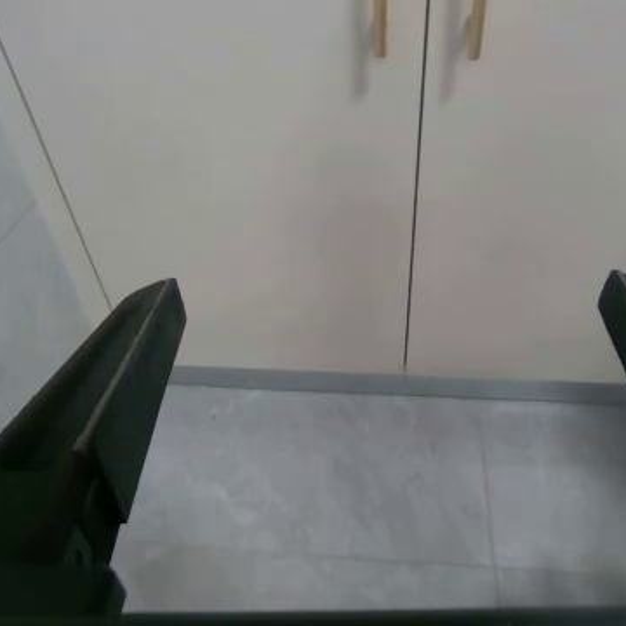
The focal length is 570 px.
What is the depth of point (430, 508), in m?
0.788
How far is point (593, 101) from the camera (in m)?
0.514
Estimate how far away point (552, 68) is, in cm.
49.6
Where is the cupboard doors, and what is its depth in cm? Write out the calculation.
Pixel: (233, 192)
Endpoints: (61, 186), (412, 186)
Apparent size = 412 - 61 = 351 px
Physical size ≈ 37.8 cm
Depth = focal length * physical size / apparent size = 570 * 37.8 / 351 = 61.4 cm
